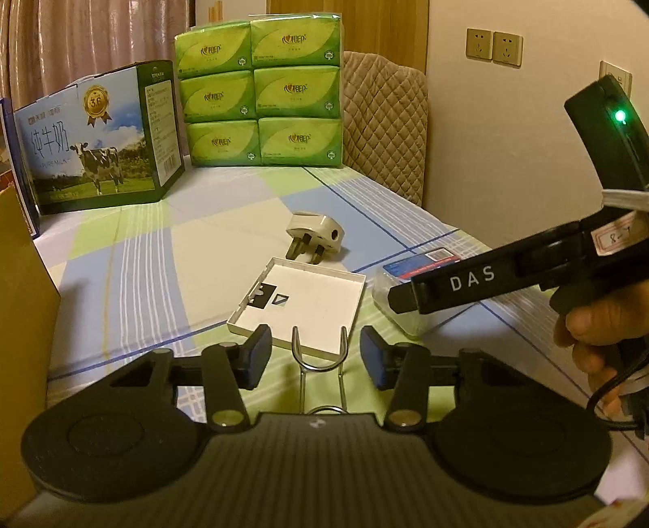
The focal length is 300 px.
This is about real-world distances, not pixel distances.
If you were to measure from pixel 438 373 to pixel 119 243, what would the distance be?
0.354m

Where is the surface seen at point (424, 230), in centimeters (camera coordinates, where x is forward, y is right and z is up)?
(33.3, 12.3, 3.1)

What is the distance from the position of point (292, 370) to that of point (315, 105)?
0.374m

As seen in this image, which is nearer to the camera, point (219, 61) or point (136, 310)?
point (136, 310)

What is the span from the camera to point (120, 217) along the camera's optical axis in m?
0.352

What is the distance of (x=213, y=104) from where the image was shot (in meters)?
0.420

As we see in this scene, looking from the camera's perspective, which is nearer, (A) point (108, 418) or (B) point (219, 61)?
(A) point (108, 418)

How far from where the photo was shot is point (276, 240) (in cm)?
31.3

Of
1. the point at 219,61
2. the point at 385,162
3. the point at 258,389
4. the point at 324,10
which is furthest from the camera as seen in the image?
the point at 385,162

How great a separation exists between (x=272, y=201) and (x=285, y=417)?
34.2cm

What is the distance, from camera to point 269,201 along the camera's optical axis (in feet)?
1.262

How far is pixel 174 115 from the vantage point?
16.14 inches

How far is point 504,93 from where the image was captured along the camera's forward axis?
57.4cm

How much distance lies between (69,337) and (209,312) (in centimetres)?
13.8

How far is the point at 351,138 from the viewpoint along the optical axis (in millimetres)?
655

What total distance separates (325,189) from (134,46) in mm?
1172

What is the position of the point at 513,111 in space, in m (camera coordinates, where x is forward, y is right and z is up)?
(0.577, 0.490, 0.362)

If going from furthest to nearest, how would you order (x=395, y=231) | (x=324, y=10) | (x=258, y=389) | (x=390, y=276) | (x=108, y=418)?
(x=324, y=10) > (x=395, y=231) > (x=390, y=276) > (x=258, y=389) > (x=108, y=418)

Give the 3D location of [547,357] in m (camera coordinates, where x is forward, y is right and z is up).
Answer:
(0.182, 0.186, -0.081)

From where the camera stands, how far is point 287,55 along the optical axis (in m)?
0.369

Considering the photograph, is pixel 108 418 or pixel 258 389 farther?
pixel 258 389

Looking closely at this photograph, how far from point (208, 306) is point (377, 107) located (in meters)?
0.629

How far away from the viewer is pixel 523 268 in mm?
98
